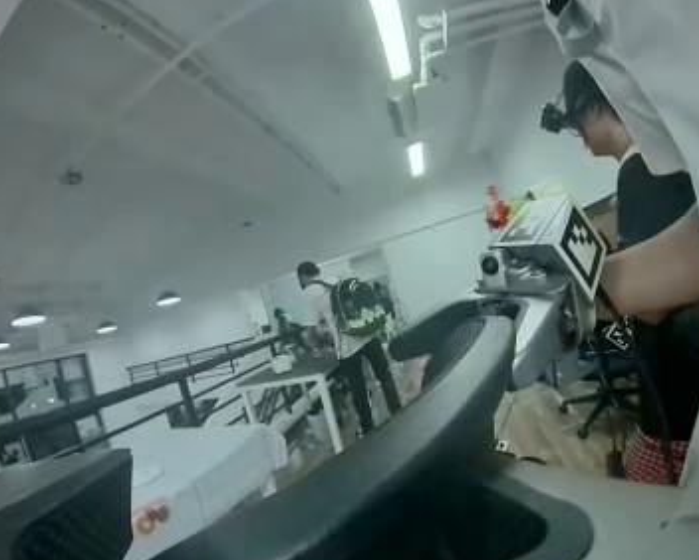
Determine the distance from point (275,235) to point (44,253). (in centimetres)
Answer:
427 centimeters
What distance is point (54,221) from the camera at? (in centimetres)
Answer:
293 centimeters
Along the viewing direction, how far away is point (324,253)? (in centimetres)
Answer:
593 centimeters
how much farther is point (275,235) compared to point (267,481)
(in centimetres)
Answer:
484 centimeters
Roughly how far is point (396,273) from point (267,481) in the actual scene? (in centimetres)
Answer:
482 centimeters
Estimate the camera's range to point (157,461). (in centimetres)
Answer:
87 centimeters
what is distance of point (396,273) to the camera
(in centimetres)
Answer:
561 centimeters
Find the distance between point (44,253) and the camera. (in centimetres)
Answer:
332 centimeters
